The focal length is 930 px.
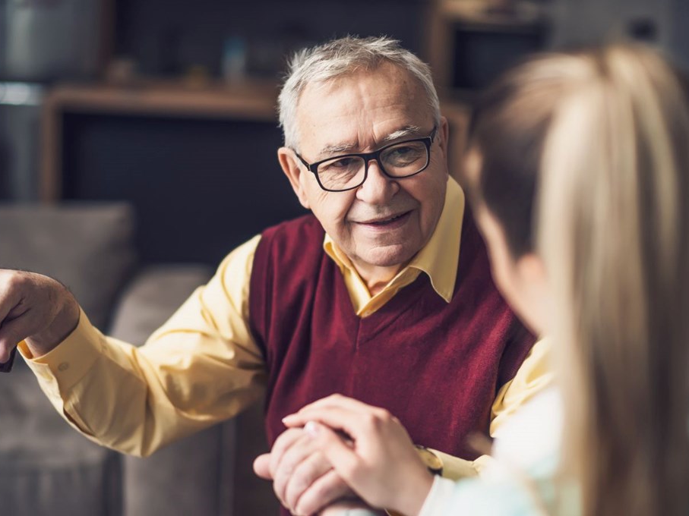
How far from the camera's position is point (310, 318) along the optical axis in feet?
4.54

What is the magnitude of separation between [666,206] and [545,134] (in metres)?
0.11

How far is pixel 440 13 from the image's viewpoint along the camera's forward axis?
4508 millimetres

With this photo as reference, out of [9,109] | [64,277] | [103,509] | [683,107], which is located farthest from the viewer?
[9,109]

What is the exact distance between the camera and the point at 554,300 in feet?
2.37

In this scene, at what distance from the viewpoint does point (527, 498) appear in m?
0.77

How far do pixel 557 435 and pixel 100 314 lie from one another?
1.85 meters

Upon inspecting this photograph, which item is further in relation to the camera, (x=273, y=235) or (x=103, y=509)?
(x=103, y=509)

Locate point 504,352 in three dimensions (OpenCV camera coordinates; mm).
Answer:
(220, 130, 1266)

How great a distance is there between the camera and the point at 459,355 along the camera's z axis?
50.5 inches

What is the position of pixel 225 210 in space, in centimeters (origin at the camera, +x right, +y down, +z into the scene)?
(-56, -23, 443)

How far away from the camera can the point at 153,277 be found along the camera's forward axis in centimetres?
252

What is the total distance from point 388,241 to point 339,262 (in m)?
0.12

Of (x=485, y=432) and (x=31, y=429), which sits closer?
(x=485, y=432)

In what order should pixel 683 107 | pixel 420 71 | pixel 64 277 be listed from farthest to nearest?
pixel 64 277, pixel 420 71, pixel 683 107

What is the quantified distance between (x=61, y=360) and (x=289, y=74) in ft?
1.66

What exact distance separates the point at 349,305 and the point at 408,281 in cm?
10

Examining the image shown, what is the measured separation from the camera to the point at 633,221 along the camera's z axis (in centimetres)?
69

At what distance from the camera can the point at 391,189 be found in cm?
126

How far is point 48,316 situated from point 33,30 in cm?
346

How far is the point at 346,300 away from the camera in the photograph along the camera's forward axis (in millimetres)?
1355

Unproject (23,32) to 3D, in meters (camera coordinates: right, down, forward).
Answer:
(-1.47, -1.03, 4.30)

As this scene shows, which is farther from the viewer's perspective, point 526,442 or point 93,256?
point 93,256
